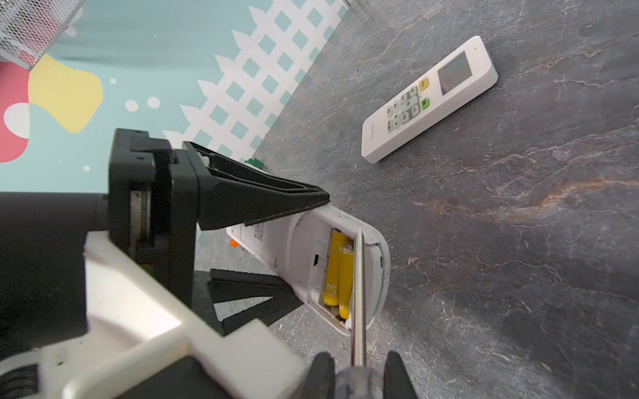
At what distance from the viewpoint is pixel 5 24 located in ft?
1.554

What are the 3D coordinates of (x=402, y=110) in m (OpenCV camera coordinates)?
(0.076, -0.076, 0.279)

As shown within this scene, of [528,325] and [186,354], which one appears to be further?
[528,325]

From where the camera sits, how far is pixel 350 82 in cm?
46.0

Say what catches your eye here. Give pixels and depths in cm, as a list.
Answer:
- screen [455, 73]: 24.5 cm

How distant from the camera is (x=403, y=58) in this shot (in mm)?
367

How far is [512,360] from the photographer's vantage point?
0.455 ft

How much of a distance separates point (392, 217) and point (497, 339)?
11.8 centimetres

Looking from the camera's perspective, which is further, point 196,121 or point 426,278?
point 196,121

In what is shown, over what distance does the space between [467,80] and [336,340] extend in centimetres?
21.0

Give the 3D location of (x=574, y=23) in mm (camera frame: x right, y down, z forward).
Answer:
(177, -114, 196)

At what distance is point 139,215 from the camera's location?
0.125m

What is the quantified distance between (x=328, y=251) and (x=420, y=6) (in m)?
0.368

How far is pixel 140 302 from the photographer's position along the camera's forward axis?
10.2 centimetres

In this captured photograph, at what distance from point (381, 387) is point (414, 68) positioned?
0.330 metres

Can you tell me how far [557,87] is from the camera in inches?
7.25

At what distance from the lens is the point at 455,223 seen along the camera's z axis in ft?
0.654

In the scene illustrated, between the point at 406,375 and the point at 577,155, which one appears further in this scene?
the point at 577,155
